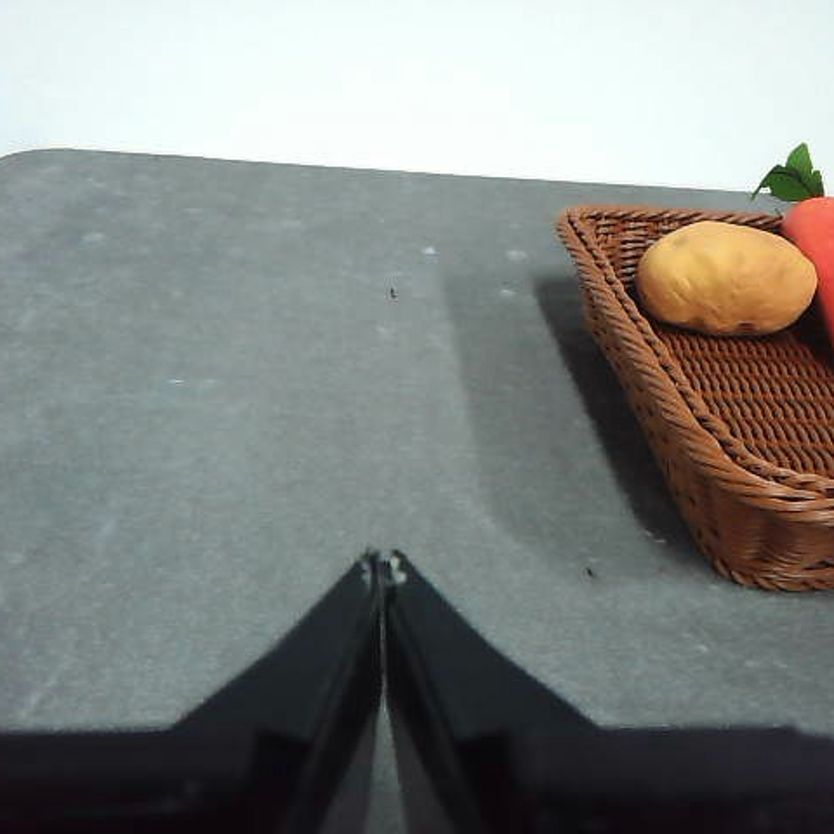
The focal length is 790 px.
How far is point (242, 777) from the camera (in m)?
0.053
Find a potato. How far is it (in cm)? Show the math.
Position in the image: (720, 278)
Edge pixels: (717, 334), (735, 224)
Span in pixels = √((735 - 717)² + (334 - 224)²) = 111 px
Real span ≈ 6.2 cm
Depth = focal length × real span / span in pixels = 790 × 6.2 / 111 = 44.1 cm
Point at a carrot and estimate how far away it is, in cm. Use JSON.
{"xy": [824, 225], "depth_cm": 45.1}
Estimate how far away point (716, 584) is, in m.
0.303
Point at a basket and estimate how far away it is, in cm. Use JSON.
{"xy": [796, 476], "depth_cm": 25.3}
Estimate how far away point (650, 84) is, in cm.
70.8
